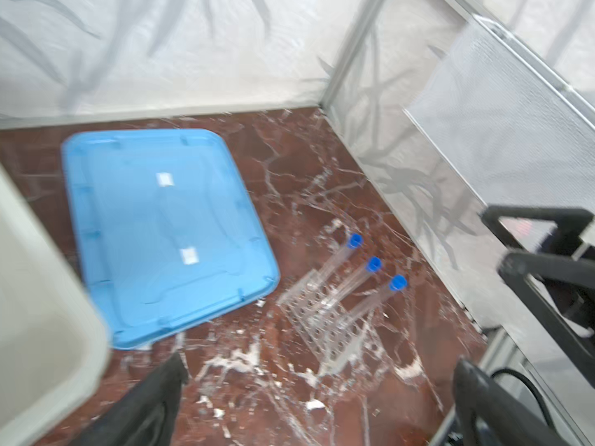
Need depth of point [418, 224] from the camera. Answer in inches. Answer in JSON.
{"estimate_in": 28.3}
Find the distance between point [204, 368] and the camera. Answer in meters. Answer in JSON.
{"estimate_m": 0.380}
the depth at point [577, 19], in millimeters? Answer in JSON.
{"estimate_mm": 398}
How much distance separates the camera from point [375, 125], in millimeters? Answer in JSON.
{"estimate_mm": 742}
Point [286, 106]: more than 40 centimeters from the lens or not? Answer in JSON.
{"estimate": true}
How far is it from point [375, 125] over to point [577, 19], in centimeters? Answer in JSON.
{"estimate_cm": 41.4}
